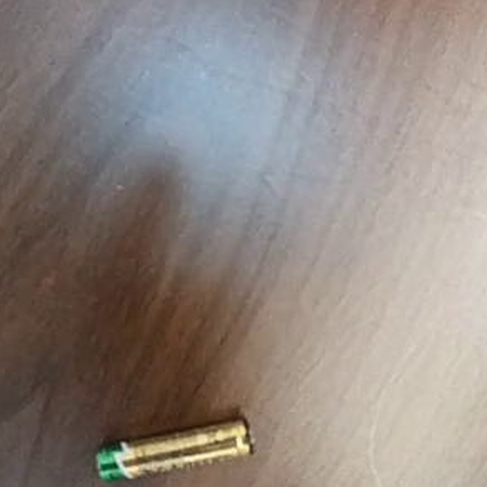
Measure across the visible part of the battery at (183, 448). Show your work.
True span ≈ 4.4 cm
Opposite edges: (97, 465), (251, 436)
Apparent span = √((251 - 97)² + (465 - 436)²) = 157 px
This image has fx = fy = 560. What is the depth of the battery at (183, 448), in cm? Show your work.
Distance from the camera = focal length · true span / apparent span = 560 · 4.4 / 157 = 15.7 cm
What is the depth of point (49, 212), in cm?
15.0
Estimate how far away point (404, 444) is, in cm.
15.0
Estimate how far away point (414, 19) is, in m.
0.137
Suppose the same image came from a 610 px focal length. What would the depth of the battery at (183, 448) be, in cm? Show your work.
Distance from the camera = focal length · true span / apparent span = 610 · 4.4 / 157 = 17.1 cm
